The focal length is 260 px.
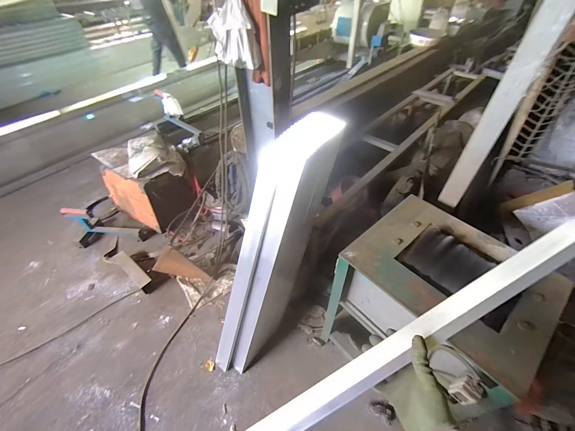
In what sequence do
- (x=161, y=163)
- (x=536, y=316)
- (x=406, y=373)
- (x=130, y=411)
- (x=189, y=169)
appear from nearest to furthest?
1. (x=406, y=373)
2. (x=536, y=316)
3. (x=130, y=411)
4. (x=161, y=163)
5. (x=189, y=169)

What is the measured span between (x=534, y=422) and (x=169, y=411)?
5.254 feet

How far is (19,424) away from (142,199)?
1.18 m

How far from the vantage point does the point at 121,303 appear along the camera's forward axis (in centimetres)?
155.0

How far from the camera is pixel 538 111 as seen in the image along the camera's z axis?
1.43 meters

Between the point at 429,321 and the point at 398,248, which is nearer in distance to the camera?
the point at 429,321

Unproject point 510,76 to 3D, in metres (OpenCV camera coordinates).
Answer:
(0.691, -0.430, 0.817)

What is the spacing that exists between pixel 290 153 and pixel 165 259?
3.405 feet

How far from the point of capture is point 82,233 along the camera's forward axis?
1.76m

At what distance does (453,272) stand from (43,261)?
7.555ft

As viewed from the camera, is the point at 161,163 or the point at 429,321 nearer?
the point at 429,321

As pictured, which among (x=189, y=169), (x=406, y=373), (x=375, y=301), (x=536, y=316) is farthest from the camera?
(x=189, y=169)

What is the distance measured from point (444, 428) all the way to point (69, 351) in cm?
173.9

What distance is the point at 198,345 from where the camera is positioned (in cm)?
140.6

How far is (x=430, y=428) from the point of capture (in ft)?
1.34

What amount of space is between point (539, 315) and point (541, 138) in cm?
183.4

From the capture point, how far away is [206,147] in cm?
191.0

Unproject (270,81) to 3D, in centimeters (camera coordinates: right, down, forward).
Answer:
(-6.9, -54.3, 107.0)

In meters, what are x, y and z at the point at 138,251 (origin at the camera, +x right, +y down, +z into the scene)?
(-1.012, 0.247, 1.798)

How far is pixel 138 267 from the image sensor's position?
5.491 feet

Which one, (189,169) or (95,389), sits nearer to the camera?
(95,389)

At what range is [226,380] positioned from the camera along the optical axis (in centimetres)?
130.1

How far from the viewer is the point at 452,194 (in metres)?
1.12
